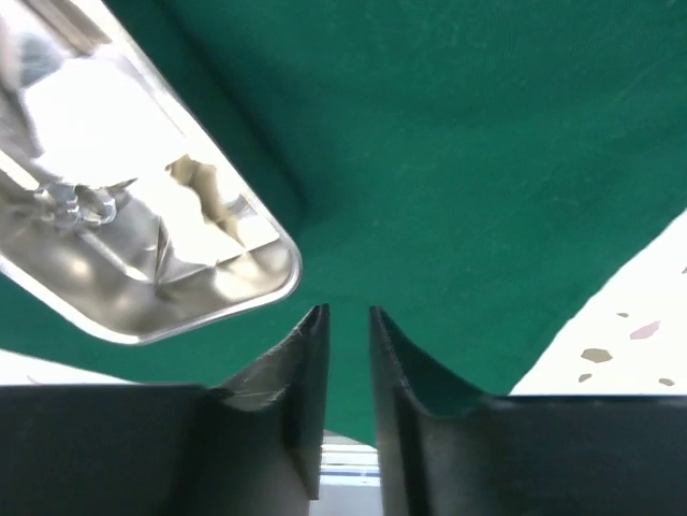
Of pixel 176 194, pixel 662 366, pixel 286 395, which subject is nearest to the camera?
pixel 286 395

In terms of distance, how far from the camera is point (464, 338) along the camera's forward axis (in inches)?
11.05

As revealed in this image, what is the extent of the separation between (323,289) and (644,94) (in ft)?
0.615

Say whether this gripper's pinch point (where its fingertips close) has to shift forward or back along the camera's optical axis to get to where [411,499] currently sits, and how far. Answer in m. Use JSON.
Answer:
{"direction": "back", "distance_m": 0.090}

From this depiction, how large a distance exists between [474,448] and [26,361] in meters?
0.481

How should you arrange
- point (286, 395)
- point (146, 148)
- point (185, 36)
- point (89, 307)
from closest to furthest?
point (286, 395), point (185, 36), point (146, 148), point (89, 307)

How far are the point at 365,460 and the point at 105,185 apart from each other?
0.355 meters

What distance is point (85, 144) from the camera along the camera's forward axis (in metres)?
0.204

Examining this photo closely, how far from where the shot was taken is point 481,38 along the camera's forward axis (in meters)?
0.160

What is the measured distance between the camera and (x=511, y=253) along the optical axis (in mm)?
228

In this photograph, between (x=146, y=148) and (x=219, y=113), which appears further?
(x=146, y=148)

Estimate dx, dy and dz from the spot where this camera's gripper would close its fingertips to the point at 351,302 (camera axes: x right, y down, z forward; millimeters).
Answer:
(1, 6, 122)

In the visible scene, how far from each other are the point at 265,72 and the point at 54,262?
17.3 cm

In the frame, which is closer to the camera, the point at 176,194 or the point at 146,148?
the point at 146,148

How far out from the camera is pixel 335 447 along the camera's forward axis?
0.424m

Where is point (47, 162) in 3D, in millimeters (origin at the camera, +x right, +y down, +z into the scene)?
(-161, -54, 220)

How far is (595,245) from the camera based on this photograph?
217mm

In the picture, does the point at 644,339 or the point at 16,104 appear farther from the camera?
the point at 644,339

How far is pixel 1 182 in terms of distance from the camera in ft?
0.783

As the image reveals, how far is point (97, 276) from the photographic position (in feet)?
0.861

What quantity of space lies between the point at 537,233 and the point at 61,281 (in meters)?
0.268

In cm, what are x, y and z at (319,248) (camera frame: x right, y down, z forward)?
(-1.9, -0.9, 24.4)

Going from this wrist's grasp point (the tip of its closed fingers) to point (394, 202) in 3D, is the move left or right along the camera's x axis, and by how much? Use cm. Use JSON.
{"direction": "right", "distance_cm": 2.3}

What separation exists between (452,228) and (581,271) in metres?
0.077

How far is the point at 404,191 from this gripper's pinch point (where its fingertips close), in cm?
8.6

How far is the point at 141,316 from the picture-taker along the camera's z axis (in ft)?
0.874

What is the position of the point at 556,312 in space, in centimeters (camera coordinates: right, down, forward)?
(12.4, 2.9, 25.4)
